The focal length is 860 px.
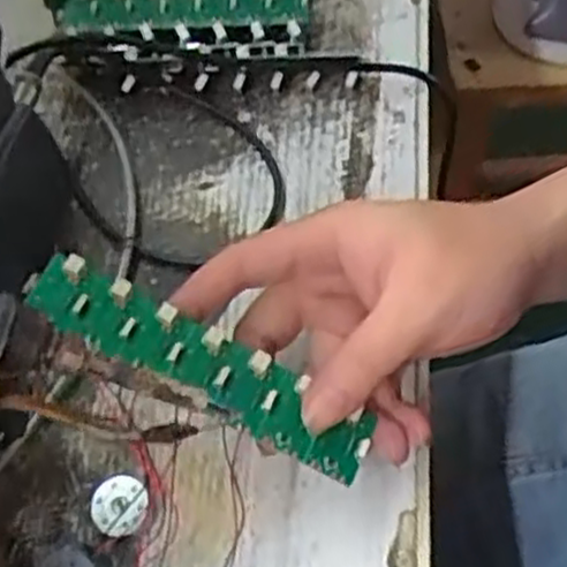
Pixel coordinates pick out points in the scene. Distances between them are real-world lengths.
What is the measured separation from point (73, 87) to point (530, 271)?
271 mm

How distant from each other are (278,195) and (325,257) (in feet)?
0.35

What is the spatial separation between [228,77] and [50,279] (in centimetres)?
17.5

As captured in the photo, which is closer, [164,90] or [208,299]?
[208,299]

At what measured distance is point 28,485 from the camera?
1.184 feet

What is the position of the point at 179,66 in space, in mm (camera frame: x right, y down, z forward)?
(-54, -113, 449)

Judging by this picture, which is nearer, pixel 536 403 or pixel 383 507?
pixel 383 507

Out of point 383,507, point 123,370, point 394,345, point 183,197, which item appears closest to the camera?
point 123,370

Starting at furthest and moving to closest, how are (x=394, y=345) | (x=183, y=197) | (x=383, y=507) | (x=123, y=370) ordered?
(x=183, y=197), (x=383, y=507), (x=394, y=345), (x=123, y=370)

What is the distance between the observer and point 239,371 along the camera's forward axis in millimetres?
324

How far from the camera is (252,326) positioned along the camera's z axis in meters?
0.35

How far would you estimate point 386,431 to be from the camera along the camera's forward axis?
0.33 metres

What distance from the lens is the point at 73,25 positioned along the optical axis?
47.9cm

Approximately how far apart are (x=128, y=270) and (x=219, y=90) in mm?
112

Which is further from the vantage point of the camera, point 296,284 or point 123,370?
point 296,284

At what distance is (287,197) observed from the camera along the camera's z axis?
0.43 metres

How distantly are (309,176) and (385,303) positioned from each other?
5.29 inches

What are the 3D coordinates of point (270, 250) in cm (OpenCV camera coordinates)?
(-0.5, -1.3, 33.1)

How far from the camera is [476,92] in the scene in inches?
33.61

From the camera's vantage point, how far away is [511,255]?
33.0 centimetres

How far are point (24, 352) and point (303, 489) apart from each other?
144 millimetres

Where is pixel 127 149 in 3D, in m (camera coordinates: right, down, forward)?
(-0.081, -0.070, 0.446)

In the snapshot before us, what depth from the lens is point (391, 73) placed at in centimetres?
44.9
